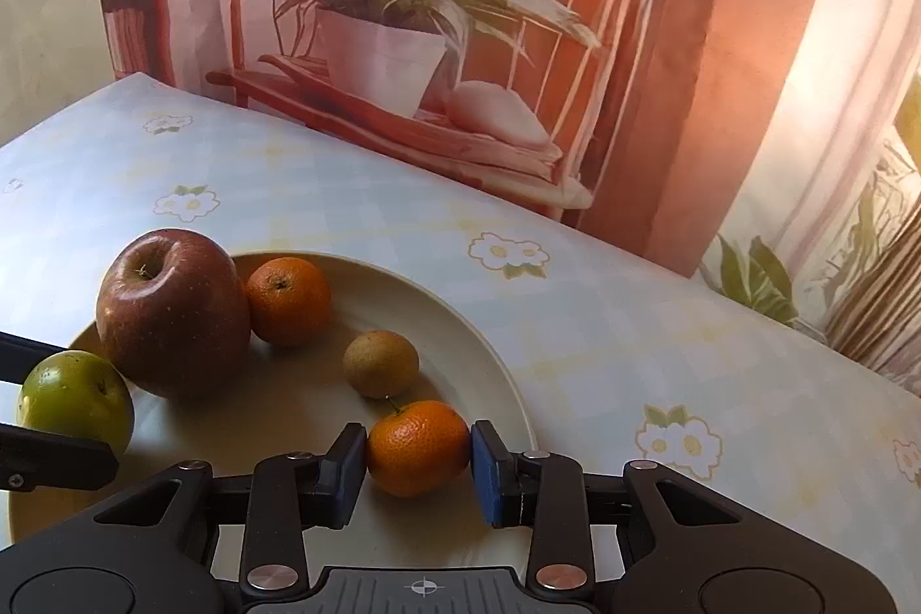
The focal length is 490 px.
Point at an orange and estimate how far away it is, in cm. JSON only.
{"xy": [416, 448], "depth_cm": 13.5}
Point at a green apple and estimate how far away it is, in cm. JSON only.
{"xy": [73, 394], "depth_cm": 13.3}
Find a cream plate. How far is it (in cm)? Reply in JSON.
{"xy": [293, 400], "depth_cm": 19.2}
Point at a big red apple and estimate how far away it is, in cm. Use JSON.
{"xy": [172, 305], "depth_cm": 15.1}
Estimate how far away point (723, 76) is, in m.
0.265
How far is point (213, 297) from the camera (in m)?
0.159
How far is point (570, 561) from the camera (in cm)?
6.0
